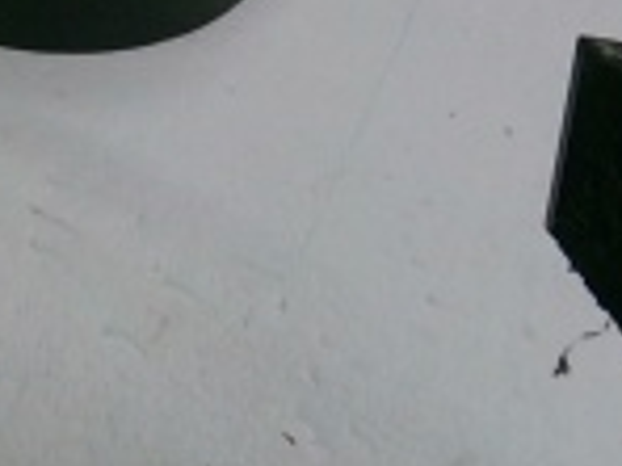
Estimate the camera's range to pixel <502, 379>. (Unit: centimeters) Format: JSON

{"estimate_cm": 22.6}

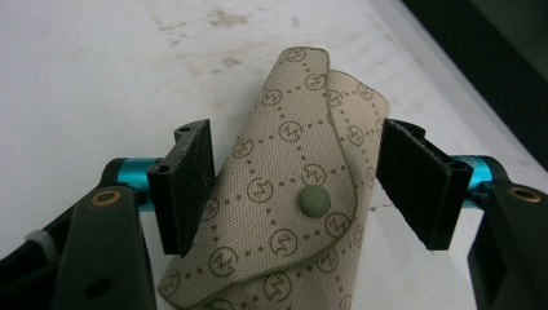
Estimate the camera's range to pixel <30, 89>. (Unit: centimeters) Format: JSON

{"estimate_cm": 12.5}

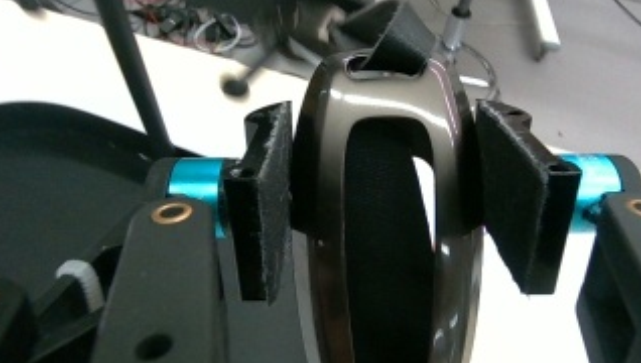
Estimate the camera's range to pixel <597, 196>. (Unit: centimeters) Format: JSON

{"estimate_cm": 8.0}

